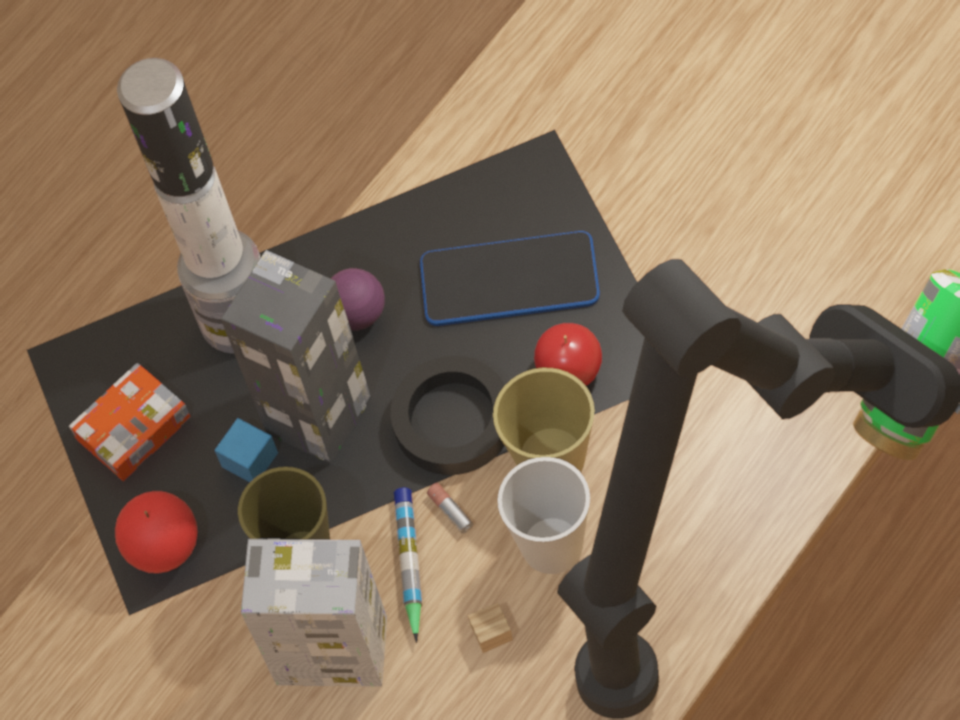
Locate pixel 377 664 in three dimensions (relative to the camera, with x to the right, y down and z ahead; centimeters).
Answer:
(-8.6, 25.6, 204.9)

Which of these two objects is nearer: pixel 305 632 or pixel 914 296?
pixel 305 632

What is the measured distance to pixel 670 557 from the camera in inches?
82.92

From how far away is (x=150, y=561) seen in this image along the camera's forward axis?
210.2cm

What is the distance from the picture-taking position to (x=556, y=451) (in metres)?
2.16

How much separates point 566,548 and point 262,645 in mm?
268

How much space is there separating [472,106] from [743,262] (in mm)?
313

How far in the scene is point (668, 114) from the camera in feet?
7.60

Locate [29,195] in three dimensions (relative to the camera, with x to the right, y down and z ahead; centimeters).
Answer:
(-61.6, -22.5, 332.7)

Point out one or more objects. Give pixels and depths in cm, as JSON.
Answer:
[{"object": "block", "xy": [246, 450], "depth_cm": 215.3}]

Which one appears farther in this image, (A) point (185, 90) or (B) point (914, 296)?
(B) point (914, 296)

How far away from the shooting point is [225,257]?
212.9 cm

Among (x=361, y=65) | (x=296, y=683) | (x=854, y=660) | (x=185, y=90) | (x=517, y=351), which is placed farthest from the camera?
(x=361, y=65)

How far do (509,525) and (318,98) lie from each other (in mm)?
1439

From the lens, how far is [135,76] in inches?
76.12

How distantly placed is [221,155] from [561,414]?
1.29 metres

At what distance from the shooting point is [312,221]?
3.26 meters

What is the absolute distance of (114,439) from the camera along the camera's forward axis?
85.83 inches
